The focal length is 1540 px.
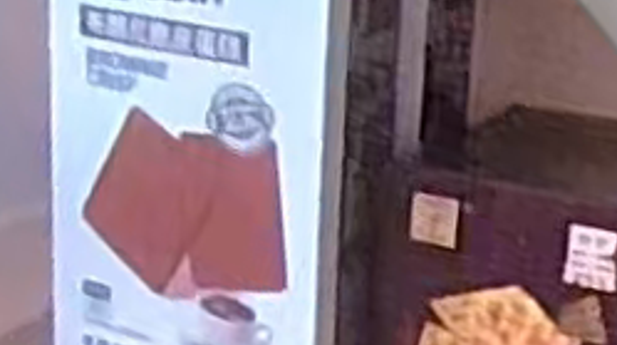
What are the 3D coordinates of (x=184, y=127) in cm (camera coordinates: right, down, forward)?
(-3.5, -1.2, 42.9)

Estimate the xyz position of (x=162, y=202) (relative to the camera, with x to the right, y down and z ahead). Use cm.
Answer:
(-4.2, 0.9, 44.2)

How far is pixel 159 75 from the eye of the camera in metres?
0.429

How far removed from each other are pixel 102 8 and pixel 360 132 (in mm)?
82

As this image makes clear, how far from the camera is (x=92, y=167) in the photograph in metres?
0.452

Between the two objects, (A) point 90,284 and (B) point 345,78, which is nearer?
(B) point 345,78

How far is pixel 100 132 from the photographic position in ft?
1.465

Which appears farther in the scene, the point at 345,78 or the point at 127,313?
the point at 127,313

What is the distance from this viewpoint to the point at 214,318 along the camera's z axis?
445 mm

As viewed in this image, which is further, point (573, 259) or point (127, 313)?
point (127, 313)

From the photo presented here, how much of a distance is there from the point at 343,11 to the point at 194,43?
45 millimetres

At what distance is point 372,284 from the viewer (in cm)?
42.8

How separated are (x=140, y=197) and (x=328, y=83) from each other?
7.5 cm

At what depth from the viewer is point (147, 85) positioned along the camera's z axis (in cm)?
43.2

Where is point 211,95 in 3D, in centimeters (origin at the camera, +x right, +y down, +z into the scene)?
(-2.6, -2.1, 42.1)

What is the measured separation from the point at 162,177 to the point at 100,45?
0.136 ft

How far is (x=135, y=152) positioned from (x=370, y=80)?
0.074 m

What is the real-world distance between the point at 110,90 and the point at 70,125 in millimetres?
23

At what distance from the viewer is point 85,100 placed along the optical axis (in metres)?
0.444

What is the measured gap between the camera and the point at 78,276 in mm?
464

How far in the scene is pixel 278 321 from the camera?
1.406 ft
